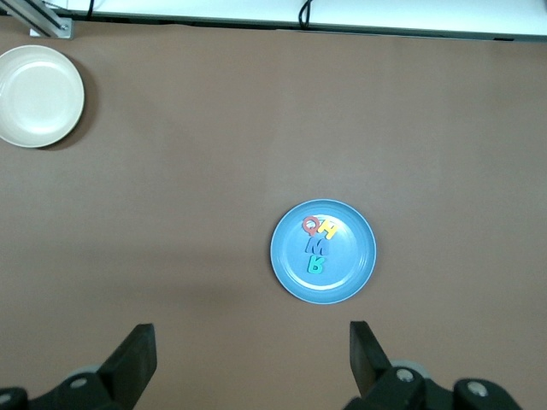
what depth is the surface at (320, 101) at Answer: 25.4 inches, roughly.
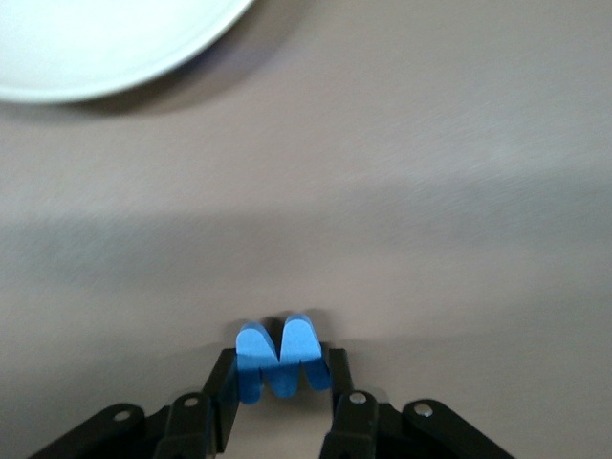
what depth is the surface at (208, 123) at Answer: 6.4 inches, roughly.
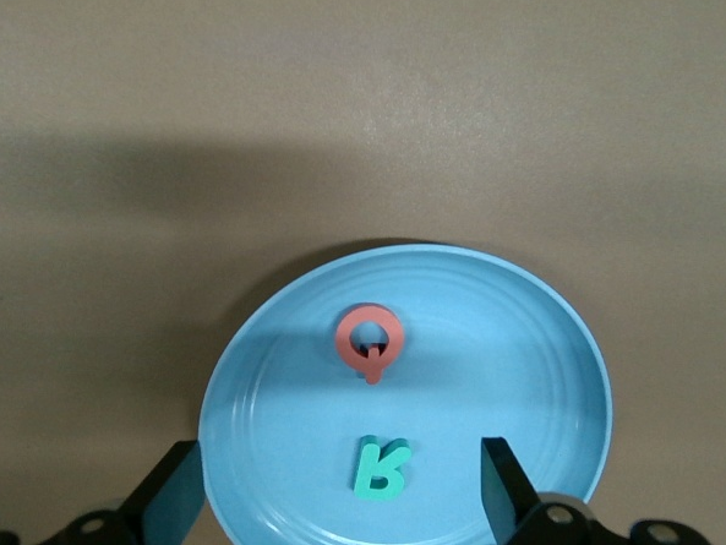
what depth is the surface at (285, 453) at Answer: 9.5 inches, roughly.
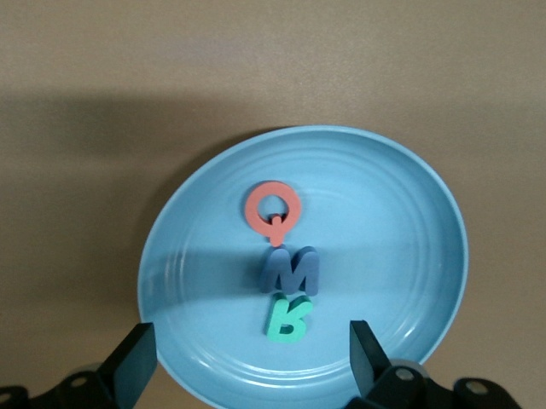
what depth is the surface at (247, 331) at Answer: 8.6 inches, roughly.
